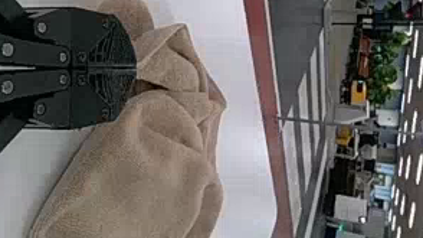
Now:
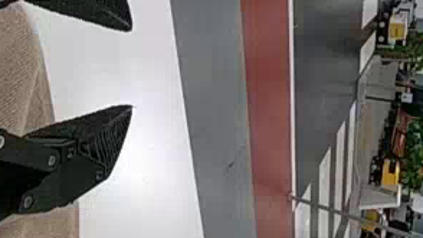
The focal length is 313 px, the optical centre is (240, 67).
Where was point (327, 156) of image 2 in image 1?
[303, 80]
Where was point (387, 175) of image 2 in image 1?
[356, 94]
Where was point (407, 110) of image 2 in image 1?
[369, 34]
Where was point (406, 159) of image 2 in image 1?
[371, 78]
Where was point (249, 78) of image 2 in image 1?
hidden
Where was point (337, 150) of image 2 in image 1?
[311, 74]
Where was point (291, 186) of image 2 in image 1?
[277, 109]
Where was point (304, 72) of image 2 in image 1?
[276, 2]
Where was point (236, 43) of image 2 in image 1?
out of view
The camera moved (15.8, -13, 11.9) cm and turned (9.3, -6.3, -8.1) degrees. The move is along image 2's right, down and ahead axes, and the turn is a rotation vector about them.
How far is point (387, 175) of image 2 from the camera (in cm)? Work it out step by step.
In image 1: (356, 94)
Lens distortion: small
Without the rotation = (356, 94) rotated by (-9.3, 6.3, 8.1) degrees = (392, 169)
Shift in y = 169 - 175 = -6 px, too small to triangulate
Estimated depth ≈ 811.1 cm
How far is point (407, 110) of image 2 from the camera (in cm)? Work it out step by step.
In image 1: (369, 34)
Lens distortion: small
Without the rotation = (369, 34) rotated by (-9.3, 6.3, 8.1) degrees = (411, 106)
Shift in x = 411 - 407 = 4 px, too small to triangulate
Estimated depth ≈ 1310.8 cm
